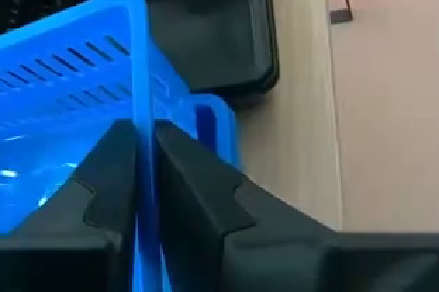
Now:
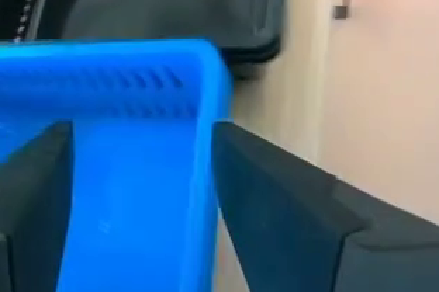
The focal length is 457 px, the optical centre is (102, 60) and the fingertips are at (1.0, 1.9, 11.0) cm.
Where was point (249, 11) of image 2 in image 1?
[247, 41]
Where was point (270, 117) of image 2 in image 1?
[284, 145]
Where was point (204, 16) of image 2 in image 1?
[209, 49]
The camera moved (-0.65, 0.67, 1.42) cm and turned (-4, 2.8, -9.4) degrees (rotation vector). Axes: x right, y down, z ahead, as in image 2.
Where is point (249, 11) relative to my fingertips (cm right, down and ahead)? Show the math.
Match in image 1: (247, 41)
Lens distortion: small
Corrected for the turn = (247, 41) rotated by (4, -2.8, 9.4) degrees = (227, 31)
Shift in x = 227 − 249 = -22 px
Pixels from centre = 227 − 102 = 125 px
Depth = (focal length × move right − pixels from centre × move ahead) / shift = (457 × (-0.65) − 125 × 1.42) / (-22) = (-297.05 − 177.5) / (-22) = -474.55 / (-22) = 21.6 cm
Right of the camera = (x − centre x) × depth / focal length = (249 − 102) × 21.6 / 457 = 6.9 cm
Down from the camera = (y − centre y) × depth / focal length = (11 − 60) × 21.6 / 457 = -2.3 cm
From the fingertips = (right, down, depth) − fingertips = (6.9, -2.3, 21.6) − (1.0, 1.9, 11.0) = (5.9, -4.2, 10.6) cm
Would the fingertips close on that exact spot? no
